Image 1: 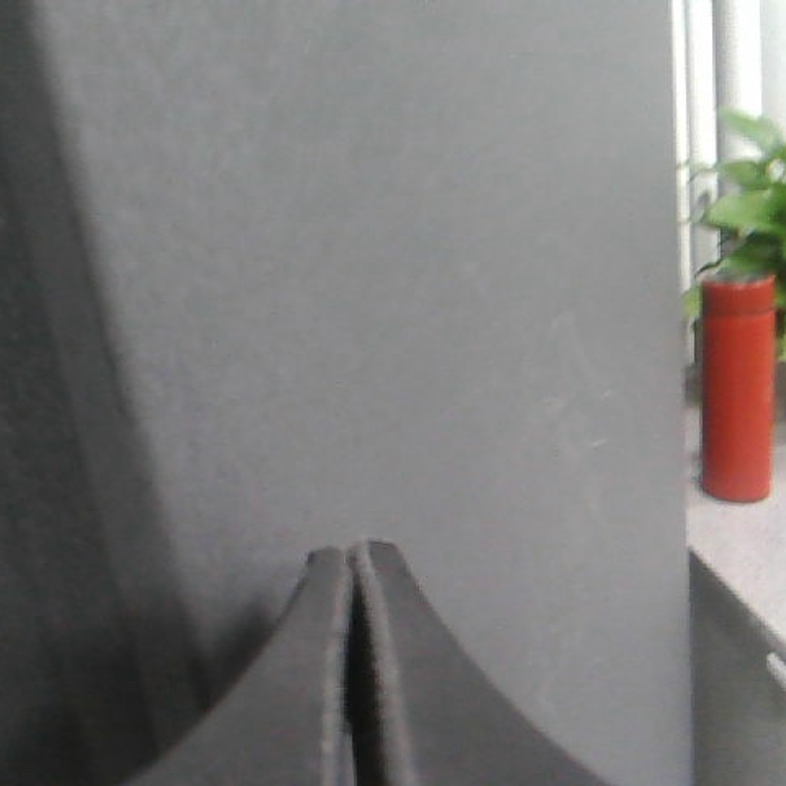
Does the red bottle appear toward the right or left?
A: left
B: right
B
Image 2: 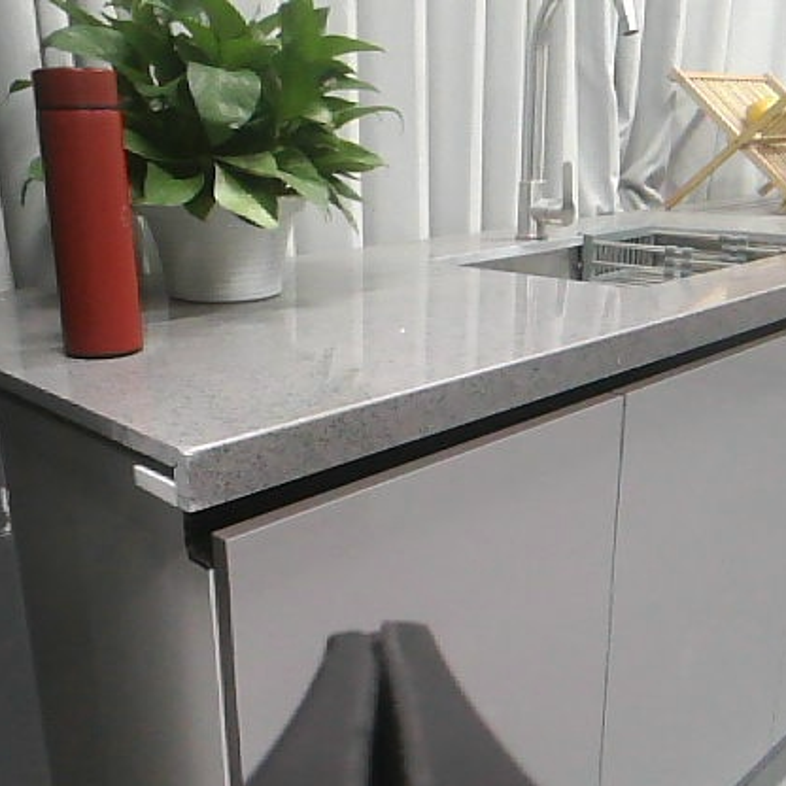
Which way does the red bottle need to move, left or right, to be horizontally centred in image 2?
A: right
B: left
A
